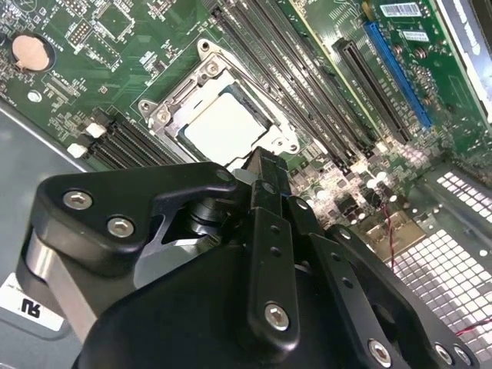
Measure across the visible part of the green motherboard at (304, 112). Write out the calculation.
Physical size ≈ 27.6 cm
Endpoints: (21, 112), (486, 112)
Apparent size = 486 - 21 = 465 px
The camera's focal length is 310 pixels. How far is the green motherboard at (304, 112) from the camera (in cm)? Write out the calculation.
Distance from the camera = focal length * physical size / apparent size = 310 * 27.6 / 465 = 18.4 cm
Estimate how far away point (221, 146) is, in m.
0.22
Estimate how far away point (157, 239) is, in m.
0.10
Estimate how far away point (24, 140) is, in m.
0.19
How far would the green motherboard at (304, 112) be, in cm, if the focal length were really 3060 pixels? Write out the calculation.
Distance from the camera = focal length * physical size / apparent size = 3060 * 27.6 / 465 = 181.6 cm
